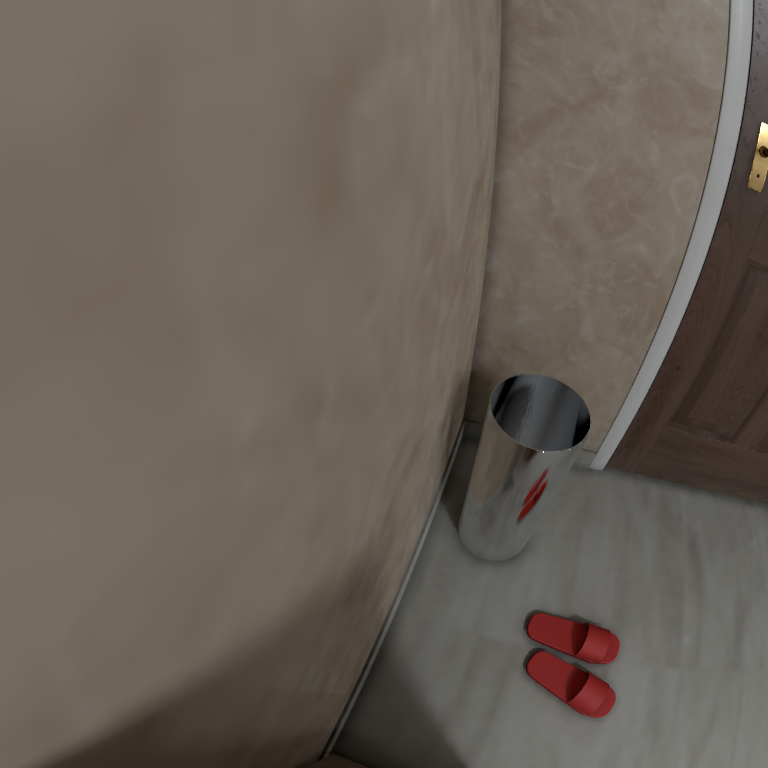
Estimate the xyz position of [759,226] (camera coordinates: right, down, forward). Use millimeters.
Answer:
(795, -333, 520)

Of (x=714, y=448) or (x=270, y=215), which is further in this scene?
(x=714, y=448)

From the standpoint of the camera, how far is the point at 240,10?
0.282 ft

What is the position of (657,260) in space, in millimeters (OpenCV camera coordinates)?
(585, -264, 678)

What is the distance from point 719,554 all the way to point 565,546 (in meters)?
0.56

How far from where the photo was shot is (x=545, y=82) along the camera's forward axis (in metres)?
0.55

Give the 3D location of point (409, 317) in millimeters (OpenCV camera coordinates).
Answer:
(24, -63, 372)

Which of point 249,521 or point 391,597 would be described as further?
point 391,597

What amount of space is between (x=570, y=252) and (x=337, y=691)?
956 millimetres

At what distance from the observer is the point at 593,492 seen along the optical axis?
1.07 meters

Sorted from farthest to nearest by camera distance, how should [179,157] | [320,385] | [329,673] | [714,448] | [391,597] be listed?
1. [714,448]
2. [391,597]
3. [329,673]
4. [320,385]
5. [179,157]

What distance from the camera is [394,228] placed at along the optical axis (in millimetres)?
278

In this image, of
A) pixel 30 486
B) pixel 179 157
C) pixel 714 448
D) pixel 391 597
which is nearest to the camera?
pixel 30 486

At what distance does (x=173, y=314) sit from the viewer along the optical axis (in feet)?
0.37

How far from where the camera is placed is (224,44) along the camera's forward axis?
3.49 inches

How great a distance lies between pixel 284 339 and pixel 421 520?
0.78 metres

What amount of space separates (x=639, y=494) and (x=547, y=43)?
123.5cm

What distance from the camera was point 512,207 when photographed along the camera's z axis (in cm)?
74.9

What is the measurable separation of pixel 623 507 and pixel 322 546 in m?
1.10

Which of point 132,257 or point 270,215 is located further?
point 270,215

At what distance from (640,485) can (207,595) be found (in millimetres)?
1312

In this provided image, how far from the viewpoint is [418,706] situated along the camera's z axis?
0.68 meters

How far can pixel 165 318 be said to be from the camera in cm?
11.0
